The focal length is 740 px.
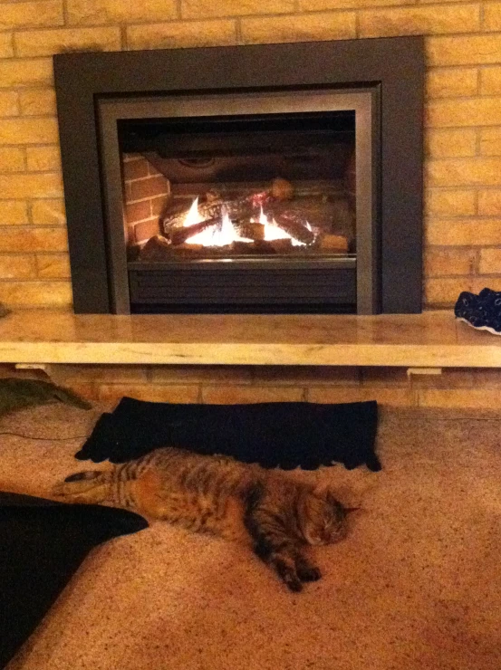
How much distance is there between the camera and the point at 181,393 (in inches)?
91.3

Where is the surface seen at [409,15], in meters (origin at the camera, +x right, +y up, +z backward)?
(0.42, 0.85, -1.98)

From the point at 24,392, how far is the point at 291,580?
1227 millimetres

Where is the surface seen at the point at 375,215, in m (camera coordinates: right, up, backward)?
(0.35, 0.34, -2.10)

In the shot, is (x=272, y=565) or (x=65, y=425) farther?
(x=65, y=425)

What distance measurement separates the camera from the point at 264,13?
6.64ft

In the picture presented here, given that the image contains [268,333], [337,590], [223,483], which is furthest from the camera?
[268,333]

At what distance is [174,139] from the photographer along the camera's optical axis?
220 cm

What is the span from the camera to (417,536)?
1541 mm

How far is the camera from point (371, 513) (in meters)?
1.64

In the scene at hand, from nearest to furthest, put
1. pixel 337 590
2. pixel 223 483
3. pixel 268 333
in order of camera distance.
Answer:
pixel 337 590 → pixel 223 483 → pixel 268 333

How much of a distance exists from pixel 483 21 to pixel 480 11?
1.0 inches

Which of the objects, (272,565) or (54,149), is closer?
(272,565)

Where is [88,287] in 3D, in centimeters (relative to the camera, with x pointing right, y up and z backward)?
(-49, 14, -223)

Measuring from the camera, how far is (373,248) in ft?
6.93

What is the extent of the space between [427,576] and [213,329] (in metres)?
0.92

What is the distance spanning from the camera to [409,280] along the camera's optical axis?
2.11 metres

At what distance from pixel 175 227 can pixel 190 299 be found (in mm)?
258

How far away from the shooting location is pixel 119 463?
6.25ft

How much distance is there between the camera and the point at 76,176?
2.17m

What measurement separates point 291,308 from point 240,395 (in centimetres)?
32

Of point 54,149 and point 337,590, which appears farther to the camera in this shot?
point 54,149

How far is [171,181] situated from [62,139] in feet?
1.18
